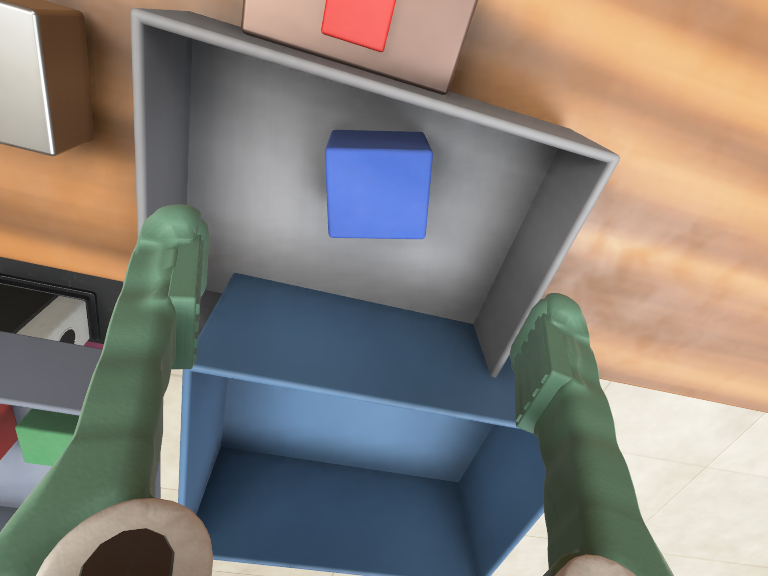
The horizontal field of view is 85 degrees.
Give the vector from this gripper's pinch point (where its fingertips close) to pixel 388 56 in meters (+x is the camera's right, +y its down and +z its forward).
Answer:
(0.005, -0.089, 0.025)

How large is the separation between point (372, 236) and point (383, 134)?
0.153 ft

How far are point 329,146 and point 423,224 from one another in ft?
0.169

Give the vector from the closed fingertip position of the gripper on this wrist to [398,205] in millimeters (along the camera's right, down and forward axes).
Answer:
(9, -36, 46)

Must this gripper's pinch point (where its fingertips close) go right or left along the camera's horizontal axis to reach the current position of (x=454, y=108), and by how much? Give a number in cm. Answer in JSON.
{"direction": "right", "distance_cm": 2.9}

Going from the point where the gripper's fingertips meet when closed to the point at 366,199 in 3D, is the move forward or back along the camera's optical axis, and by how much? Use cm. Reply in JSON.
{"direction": "forward", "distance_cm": 4.4}

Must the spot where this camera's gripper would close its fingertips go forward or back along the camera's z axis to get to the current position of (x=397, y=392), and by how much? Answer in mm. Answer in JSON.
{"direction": "forward", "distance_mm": 59}

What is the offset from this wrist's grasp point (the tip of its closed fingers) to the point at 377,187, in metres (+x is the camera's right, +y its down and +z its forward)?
(0.000, -0.043, 0.041)

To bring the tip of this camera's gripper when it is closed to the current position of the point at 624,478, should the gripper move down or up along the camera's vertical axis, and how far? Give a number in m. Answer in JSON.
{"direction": "down", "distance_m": 0.037}

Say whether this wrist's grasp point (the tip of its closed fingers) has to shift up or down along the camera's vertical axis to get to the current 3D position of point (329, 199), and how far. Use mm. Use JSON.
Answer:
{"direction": "up", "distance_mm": 38}

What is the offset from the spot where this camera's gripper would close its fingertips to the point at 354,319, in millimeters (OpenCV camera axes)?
(-13, 17, 96)

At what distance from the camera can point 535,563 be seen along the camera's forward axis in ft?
6.416

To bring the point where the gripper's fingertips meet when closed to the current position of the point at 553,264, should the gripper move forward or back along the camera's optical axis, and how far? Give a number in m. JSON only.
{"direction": "forward", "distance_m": 0.053}

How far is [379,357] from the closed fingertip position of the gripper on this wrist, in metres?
0.083

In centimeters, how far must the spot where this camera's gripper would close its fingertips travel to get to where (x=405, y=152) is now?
6.6

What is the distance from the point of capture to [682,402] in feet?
4.590

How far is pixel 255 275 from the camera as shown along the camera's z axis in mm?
240

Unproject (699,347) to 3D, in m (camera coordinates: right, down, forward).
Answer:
(0.216, 0.041, 0.289)

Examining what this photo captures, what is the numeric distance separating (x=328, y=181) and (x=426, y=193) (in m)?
0.041

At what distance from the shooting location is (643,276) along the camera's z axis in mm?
257
